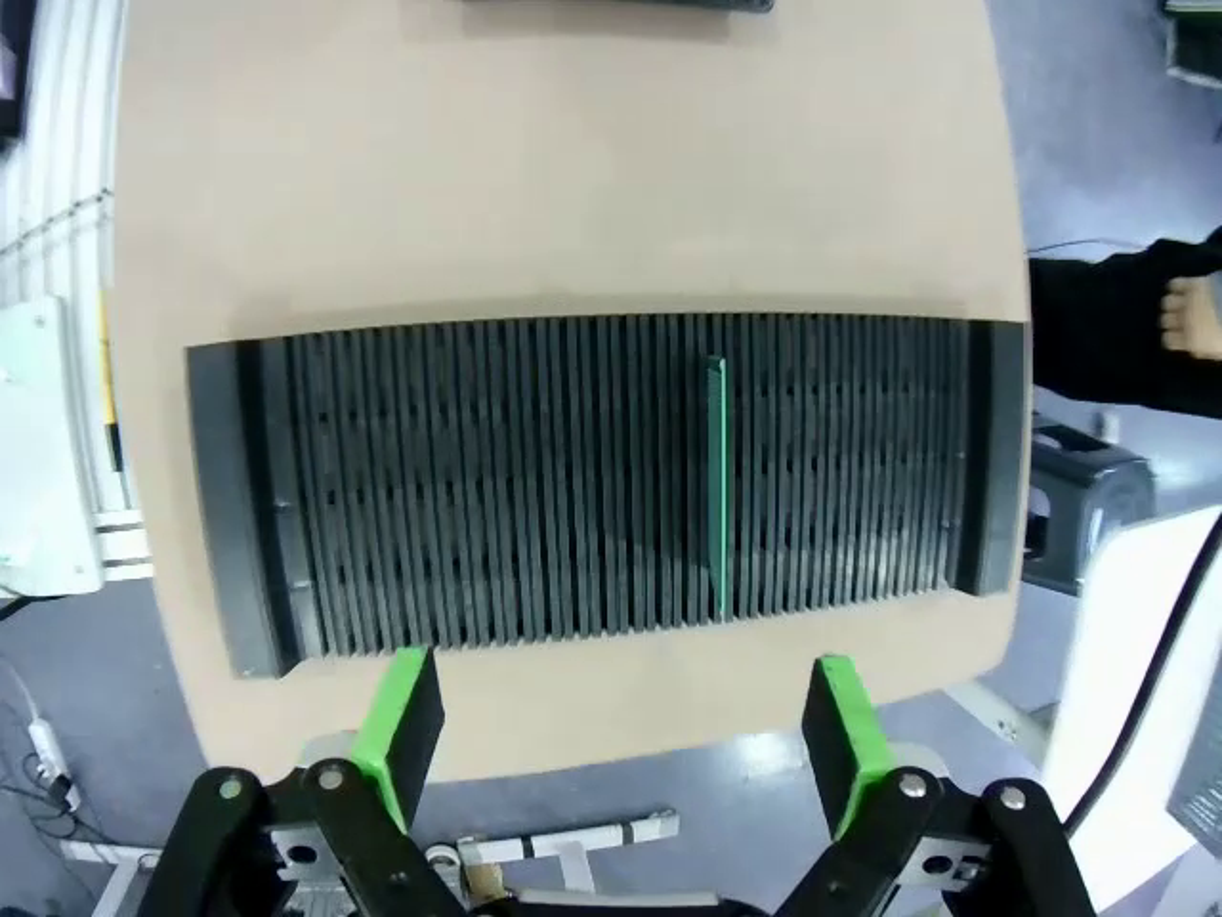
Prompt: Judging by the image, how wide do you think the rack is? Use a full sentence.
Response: The rack has a width of 17.6 cm.

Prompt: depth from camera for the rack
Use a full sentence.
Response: The depth of the rack is 35.5 cm.

